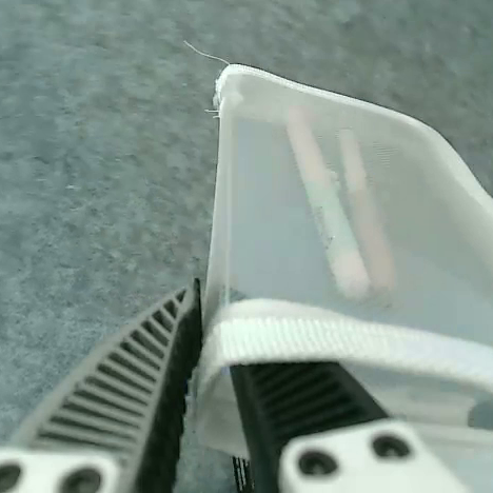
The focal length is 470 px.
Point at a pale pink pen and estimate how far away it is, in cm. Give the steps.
Location: (304, 148)
Opposite edges: (312, 209), (339, 199)
Span in pixels = √((339 − 312)² + (209 − 199)²) = 29 px
Physical span ≈ 1.6 cm
Distance from the camera = focal length × physical span ÷ span in pixels = 470 × 1.6 ÷ 29 = 25.9 cm
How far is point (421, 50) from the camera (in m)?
0.28
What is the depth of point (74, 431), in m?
0.08
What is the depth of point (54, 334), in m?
0.25
